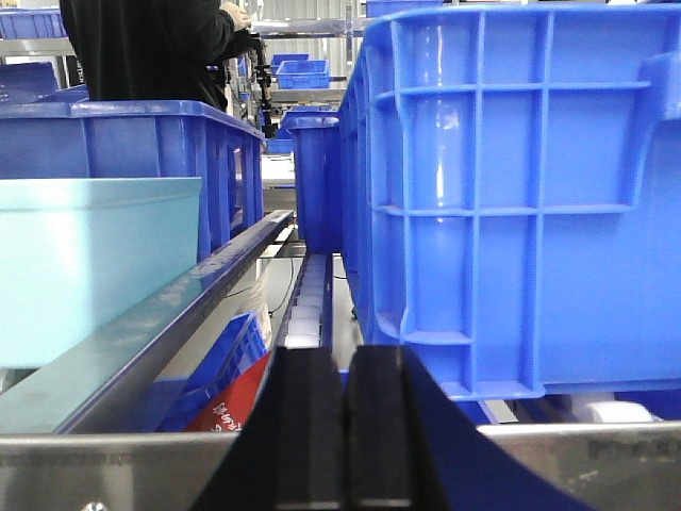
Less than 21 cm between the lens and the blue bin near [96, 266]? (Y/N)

N

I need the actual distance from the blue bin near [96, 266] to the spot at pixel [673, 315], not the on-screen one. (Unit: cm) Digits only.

30

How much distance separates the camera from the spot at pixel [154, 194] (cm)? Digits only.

39

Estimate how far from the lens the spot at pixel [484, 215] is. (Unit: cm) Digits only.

23

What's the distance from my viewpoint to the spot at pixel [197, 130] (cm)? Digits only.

53

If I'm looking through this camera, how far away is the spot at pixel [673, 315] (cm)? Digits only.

24

